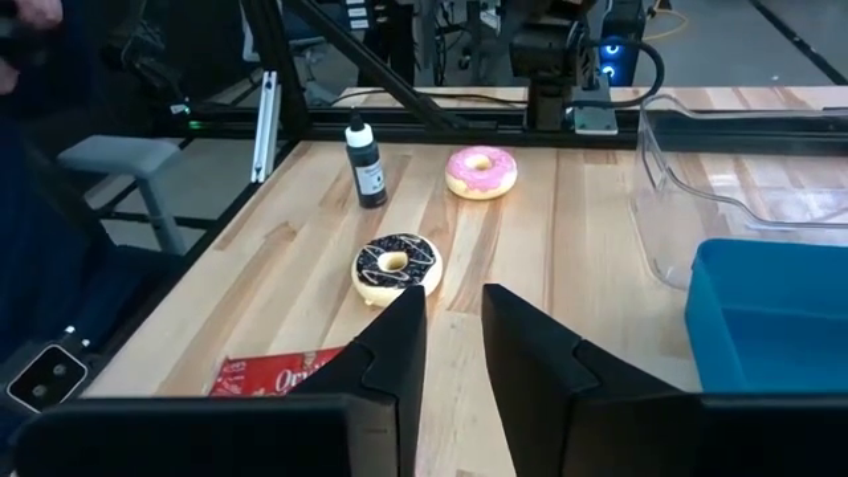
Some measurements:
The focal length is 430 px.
If this image were projected onto a thin translucent screen, which side of the frosted donut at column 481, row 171 would the red snack packet at column 269, row 375 seem to be on, right or left, to someone standing behind the screen?
A. right
B. left
Answer: A.
Going straight to the frosted donut from the red snack packet at column 269, row 375, does the wrist move toward the image's left or right side?
A. left
B. right
Answer: B.
If the lens is focused on the frosted donut, should I tell the photographer to turn the focus farther or nearer to sharpen the red snack packet at column 269, row 375?
A. farther
B. nearer
Answer: B.
In 'the frosted donut is ___ the camera than the red snack packet at column 269, row 375', which phrase, farther from or closer to, would make the sentence wrong?
A. farther from
B. closer to
Answer: B.
